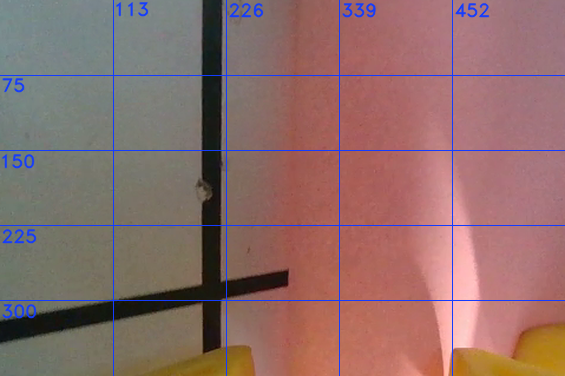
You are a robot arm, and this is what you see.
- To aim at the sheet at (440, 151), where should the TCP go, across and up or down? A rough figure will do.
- Adjust 2 cm right and 3 cm up.
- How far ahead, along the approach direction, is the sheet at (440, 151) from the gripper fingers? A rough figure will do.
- 4 cm from the fingertips.
